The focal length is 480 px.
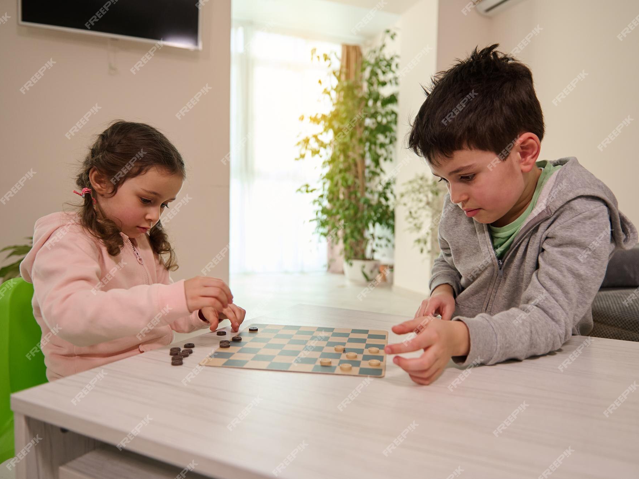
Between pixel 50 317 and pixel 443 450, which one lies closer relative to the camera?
pixel 443 450

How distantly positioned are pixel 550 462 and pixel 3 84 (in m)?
3.66

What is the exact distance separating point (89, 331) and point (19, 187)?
2855mm

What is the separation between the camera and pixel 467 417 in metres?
0.57

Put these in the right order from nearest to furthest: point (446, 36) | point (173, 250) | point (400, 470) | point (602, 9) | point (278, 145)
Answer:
point (400, 470) → point (173, 250) → point (602, 9) → point (446, 36) → point (278, 145)

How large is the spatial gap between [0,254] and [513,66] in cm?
335

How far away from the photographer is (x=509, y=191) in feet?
3.32

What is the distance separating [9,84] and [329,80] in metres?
3.58

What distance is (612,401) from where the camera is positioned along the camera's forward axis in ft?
2.04

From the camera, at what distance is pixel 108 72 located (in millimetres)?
3285

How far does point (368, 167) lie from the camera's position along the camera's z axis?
5.16 meters

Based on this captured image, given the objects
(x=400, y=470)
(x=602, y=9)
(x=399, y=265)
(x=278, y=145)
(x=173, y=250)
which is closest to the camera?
(x=400, y=470)

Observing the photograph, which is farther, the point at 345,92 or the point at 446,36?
the point at 345,92

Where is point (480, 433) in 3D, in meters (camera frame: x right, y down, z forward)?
(0.18, 0.22, 0.53)

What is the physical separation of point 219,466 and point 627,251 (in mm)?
2460

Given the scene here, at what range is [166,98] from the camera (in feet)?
11.2

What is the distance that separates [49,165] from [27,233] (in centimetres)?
49

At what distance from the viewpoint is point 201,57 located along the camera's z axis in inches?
137

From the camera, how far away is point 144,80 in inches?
132

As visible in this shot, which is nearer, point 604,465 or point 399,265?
point 604,465

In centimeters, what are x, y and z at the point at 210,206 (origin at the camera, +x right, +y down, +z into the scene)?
(-82, -25, 359)

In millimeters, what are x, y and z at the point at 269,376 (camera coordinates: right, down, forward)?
(-75, 206, 720)

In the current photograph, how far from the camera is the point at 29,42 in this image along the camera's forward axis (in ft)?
10.2
